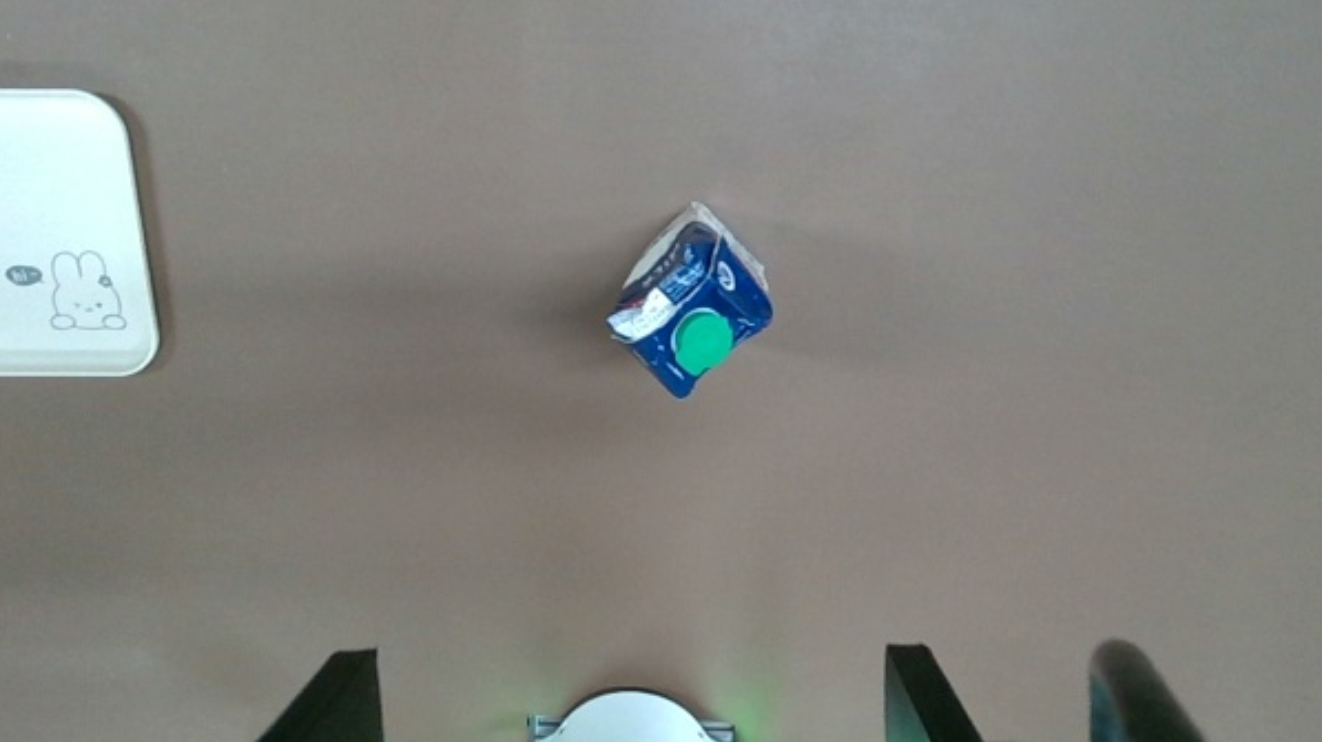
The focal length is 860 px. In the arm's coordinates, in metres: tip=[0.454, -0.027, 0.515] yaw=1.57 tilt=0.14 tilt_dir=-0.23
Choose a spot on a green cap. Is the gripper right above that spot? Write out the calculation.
Green cap: at (700, 335)
Spot straight below the gripper: (681, 311)
Error right in the image ≈ 0.010 m
Error up in the image ≈ -0.014 m
Image right, in the arm's axes = (cos(yaw), sin(yaw)) = (cos(1.57), sin(1.57)) = (0.001, 1.000)
Image up, in the arm's axes = (-sin(yaw), cos(yaw)) = (-1.000, 0.001)
Move = error right × image right + error up × image up = 0.010 × (0.001, 1.000) + (-0.014) × (-1.000, 0.001) = (0.014, 0.010) m
New position = tip + move = (0.454, -0.027) + (0.014, 0.010) = (0.468, -0.017) m
Length of the move = √(0.014² + 0.010²) = 0.017 m
Lined up (within 0.02 m)? 0.017 < 0.02, so yes
